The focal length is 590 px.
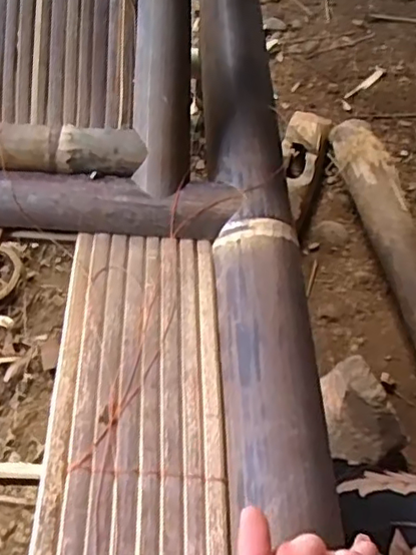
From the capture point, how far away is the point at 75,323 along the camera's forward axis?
1.486 feet

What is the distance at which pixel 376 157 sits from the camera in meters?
0.881

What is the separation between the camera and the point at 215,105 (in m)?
0.540

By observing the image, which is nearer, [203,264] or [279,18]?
[203,264]

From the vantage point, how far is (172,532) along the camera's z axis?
15.59 inches

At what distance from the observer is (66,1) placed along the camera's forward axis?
1.580 feet

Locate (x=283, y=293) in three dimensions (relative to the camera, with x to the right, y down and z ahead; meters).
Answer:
(0.054, 0.008, 0.462)

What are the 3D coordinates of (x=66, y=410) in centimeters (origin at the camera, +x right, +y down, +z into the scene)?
(-9.9, 8.8, 42.3)

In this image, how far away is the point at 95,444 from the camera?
1.362ft

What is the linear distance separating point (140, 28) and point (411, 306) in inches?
19.61

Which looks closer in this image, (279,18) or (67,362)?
(67,362)

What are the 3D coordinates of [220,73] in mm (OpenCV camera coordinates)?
(13, -204, 566)

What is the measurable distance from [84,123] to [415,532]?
0.398 metres

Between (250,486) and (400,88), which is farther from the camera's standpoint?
(400,88)

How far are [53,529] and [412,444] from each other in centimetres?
50.4

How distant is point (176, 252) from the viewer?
0.495 metres

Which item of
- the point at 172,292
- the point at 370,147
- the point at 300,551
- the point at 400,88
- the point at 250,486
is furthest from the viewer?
the point at 400,88

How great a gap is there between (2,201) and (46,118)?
85 mm

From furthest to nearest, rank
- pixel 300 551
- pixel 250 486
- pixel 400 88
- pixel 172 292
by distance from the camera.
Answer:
pixel 400 88
pixel 172 292
pixel 250 486
pixel 300 551

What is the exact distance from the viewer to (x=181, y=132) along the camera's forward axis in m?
0.486

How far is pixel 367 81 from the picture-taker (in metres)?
1.063

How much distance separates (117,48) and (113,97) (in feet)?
0.148

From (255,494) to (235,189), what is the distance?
22.7 cm
